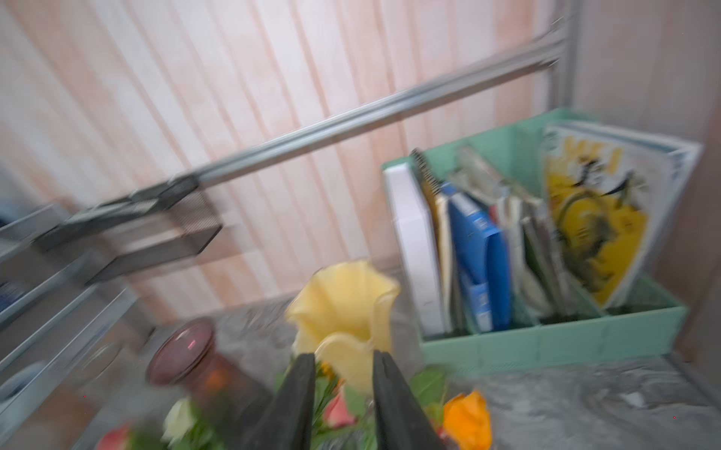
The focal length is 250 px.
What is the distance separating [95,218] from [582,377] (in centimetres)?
92.6

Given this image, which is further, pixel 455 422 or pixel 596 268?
pixel 596 268

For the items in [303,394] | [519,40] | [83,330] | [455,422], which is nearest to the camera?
[303,394]

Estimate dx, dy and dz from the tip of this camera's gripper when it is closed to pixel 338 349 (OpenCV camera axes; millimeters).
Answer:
(-10, 83, 188)

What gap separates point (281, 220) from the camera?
648mm

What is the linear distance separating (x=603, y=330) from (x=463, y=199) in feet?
0.773

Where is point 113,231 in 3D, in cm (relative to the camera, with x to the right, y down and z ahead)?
(-62.7, 2.5, 67.8)

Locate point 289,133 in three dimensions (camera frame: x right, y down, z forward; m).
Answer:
(-0.121, -0.176, 0.540)

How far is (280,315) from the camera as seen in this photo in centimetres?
67.8

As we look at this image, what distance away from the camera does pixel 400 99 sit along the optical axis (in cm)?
48.2

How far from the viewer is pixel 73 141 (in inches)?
22.75

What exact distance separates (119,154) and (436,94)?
27.95 inches

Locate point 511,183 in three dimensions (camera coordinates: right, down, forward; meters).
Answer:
(0.247, -0.054, 0.375)

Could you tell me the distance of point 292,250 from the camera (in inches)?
27.19

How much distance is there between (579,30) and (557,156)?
0.187 m

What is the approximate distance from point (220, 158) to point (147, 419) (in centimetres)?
56.2

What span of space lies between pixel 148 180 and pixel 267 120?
34.6cm

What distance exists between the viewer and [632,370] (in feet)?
1.175

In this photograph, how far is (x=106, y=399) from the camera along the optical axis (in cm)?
64.0

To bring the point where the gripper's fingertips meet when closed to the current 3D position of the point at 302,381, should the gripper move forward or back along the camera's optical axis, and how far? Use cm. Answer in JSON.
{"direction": "back", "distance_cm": 1.8}

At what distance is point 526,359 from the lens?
14.70 inches

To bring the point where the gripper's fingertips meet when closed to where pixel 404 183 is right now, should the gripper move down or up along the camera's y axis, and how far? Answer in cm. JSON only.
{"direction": "up", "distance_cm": 11.3}

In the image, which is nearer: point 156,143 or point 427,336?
point 427,336

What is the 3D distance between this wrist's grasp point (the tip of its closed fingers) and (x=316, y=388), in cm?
40.0

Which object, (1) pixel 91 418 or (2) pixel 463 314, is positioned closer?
(2) pixel 463 314

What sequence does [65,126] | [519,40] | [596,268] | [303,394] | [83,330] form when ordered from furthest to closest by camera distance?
[83,330]
[65,126]
[519,40]
[596,268]
[303,394]

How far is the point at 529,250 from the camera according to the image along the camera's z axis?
352 mm
